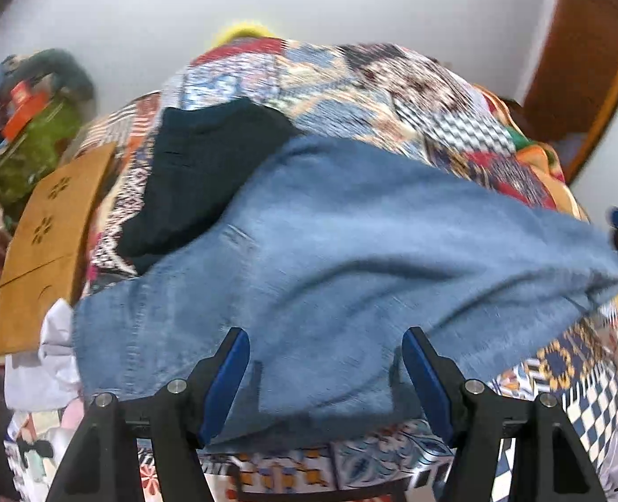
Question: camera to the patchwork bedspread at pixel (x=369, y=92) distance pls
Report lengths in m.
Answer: about 0.396m

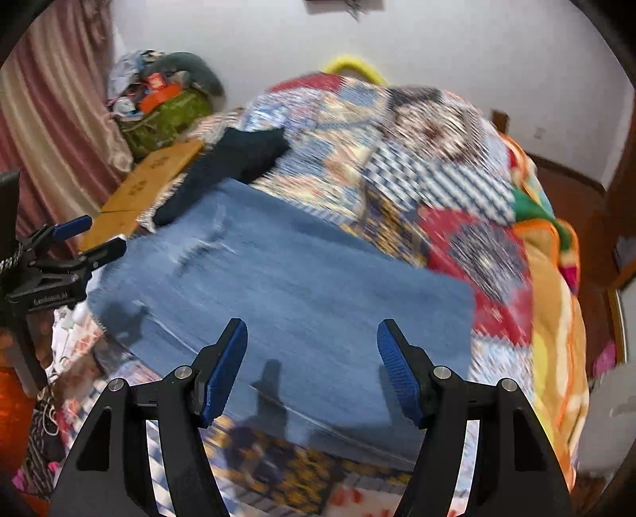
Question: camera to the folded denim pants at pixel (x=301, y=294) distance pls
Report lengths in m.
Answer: about 0.199m

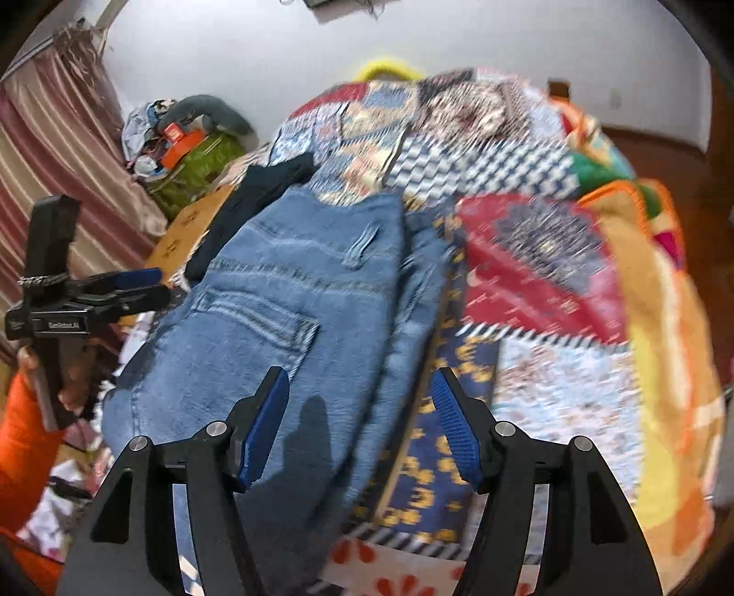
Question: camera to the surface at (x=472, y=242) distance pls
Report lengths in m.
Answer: about 0.229m

